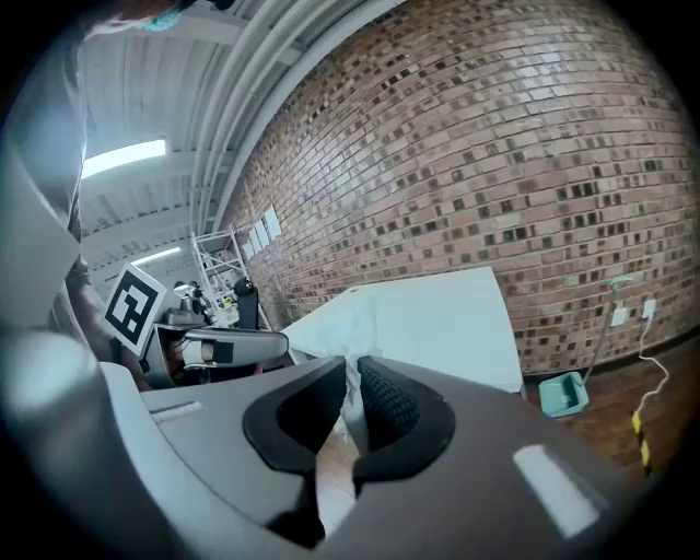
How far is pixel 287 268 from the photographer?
5.074 feet

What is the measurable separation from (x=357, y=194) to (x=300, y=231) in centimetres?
59.9

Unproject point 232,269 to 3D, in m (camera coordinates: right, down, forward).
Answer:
(-2.175, -0.105, 2.607)

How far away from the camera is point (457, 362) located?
0.25 m

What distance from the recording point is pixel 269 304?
6.965 ft

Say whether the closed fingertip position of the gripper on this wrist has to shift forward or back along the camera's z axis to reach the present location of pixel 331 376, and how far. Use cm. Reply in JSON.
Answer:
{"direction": "back", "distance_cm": 1.8}

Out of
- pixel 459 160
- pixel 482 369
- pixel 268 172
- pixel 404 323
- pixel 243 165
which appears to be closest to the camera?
pixel 482 369

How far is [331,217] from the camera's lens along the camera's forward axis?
103.2cm

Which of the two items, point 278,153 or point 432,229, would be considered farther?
point 278,153

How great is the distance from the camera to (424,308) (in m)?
0.49

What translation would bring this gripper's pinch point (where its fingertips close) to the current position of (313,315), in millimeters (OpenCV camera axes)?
(-182, 141, 666)

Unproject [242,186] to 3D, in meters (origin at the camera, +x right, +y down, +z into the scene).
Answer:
(-1.380, -1.115, 1.695)

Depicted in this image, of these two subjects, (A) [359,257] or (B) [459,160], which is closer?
(B) [459,160]

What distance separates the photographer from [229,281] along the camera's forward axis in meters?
2.56

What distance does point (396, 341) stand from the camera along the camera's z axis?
15.11 inches

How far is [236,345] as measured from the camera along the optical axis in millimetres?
129

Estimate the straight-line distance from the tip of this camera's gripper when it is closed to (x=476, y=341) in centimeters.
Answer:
31.7

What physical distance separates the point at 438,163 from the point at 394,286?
607 mm

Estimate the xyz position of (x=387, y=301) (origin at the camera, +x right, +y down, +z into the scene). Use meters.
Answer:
(0.143, 0.105, 0.654)

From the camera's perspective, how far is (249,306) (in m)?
1.42

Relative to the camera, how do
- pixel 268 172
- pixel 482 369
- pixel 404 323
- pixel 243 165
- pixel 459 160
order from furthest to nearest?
pixel 243 165 > pixel 268 172 > pixel 459 160 > pixel 404 323 > pixel 482 369

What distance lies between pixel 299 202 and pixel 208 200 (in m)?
2.21

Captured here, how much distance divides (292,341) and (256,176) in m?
1.74

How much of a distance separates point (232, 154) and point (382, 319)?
8.353ft

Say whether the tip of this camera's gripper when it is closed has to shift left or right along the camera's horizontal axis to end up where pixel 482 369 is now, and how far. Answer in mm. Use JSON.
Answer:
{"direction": "right", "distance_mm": 225}

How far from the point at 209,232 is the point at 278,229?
3499mm
